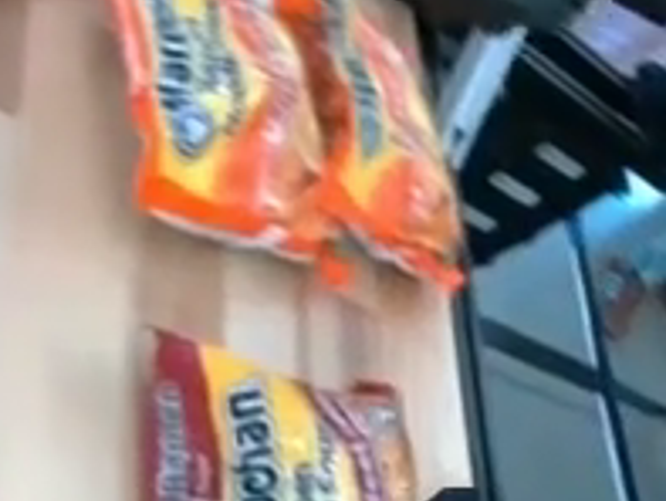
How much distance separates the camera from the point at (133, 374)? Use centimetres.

Roughly 39.9 cm.

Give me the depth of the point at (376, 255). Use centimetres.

It's 49.9 cm away.

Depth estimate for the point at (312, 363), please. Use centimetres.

Roughly 46.9 cm from the viewpoint.

